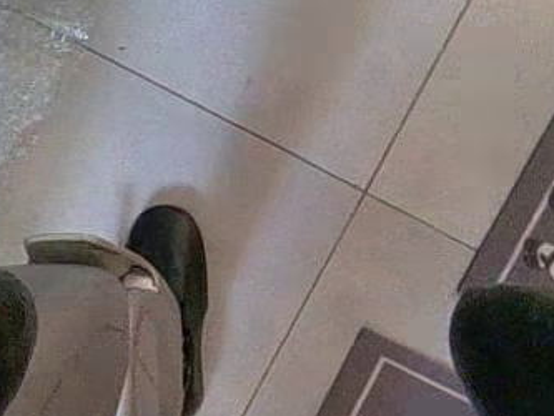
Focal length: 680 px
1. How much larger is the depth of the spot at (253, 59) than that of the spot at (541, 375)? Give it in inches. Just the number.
20.8
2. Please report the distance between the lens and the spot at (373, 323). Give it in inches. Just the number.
24.6
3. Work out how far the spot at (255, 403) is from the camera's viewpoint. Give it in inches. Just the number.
24.5
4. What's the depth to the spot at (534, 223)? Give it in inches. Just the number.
24.5
